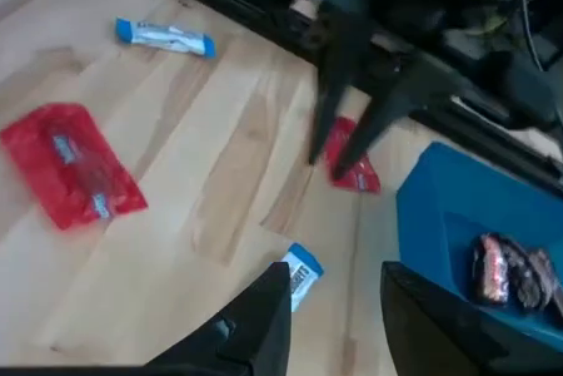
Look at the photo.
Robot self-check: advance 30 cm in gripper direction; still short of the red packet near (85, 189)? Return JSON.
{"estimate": false}
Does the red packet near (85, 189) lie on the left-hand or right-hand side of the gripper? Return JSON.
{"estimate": "left"}
